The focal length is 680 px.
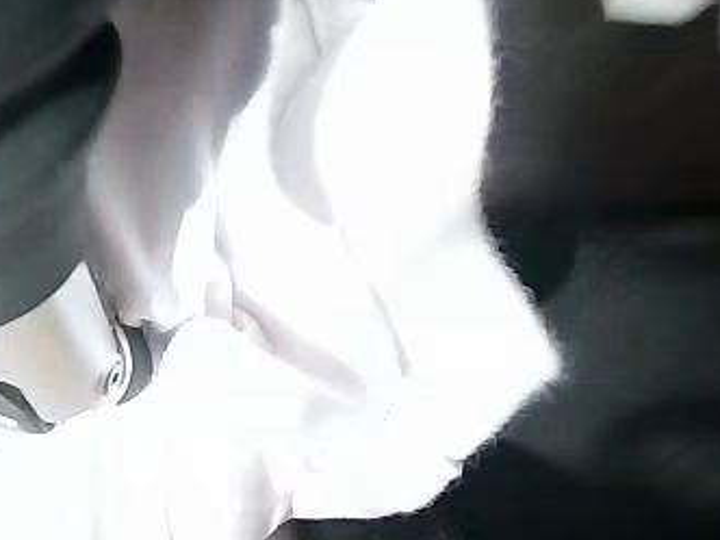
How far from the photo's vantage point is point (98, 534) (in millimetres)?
101

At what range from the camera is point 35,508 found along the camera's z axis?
0.321 feet

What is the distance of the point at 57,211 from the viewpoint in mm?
65

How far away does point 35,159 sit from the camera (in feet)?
0.19

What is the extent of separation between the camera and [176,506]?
10.6cm

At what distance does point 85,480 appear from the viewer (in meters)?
0.10

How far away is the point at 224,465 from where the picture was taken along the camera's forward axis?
110 mm

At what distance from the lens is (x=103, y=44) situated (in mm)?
62

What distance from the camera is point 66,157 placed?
0.06 metres
